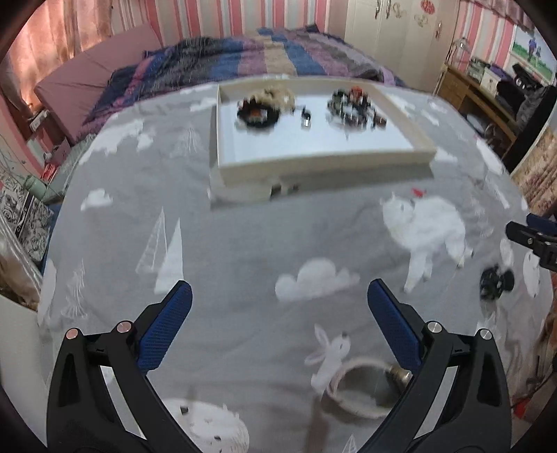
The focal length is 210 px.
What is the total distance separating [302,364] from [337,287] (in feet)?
0.259

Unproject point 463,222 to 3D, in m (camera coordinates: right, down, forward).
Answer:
(0.274, 0.000, 0.231)

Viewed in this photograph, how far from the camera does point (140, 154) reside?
0.285 metres

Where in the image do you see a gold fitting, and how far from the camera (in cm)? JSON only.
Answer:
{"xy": [398, 375], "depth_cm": 13.6}

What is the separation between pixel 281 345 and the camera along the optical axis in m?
0.164

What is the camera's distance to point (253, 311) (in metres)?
0.179

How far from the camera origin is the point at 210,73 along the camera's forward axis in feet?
3.166

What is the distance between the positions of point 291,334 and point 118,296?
0.183 metres

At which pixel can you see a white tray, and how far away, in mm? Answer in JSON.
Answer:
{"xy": [324, 167], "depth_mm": 254}

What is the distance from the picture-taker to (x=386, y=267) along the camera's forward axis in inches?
7.87

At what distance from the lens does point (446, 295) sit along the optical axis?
18.0 centimetres

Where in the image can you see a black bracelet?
(256, 113)

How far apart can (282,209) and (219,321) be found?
132 mm

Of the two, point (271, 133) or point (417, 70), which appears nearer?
point (271, 133)

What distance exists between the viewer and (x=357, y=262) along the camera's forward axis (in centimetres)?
20.3

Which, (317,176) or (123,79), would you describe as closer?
(317,176)

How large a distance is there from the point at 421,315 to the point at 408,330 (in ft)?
0.509

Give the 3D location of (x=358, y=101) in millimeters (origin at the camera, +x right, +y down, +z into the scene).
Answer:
(156, -235, 352)

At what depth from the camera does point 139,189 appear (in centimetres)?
24.7
